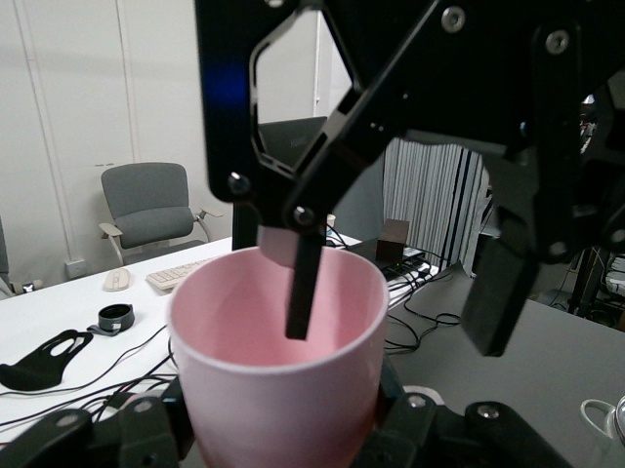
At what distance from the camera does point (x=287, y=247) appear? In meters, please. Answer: 0.122
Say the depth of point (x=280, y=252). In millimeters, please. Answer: 124
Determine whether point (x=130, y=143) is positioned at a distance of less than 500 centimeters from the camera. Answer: Yes.
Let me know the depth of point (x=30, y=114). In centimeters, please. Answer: 173.0
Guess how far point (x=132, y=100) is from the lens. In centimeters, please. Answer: 203.5
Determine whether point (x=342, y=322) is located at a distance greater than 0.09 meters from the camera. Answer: Yes.
